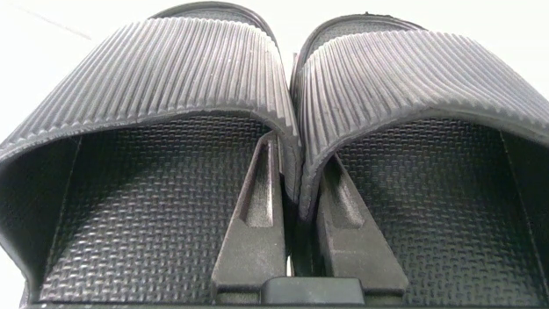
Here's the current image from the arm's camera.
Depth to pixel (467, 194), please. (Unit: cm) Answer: 14.9cm.
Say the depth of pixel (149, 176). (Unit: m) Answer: It's roughly 0.146m from the lens.
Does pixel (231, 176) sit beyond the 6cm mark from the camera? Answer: yes
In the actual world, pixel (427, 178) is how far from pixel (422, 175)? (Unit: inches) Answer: ~0.1in
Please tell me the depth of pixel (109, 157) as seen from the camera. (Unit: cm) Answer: About 14.4cm.
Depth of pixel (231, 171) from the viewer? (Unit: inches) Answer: 5.8in from the camera.
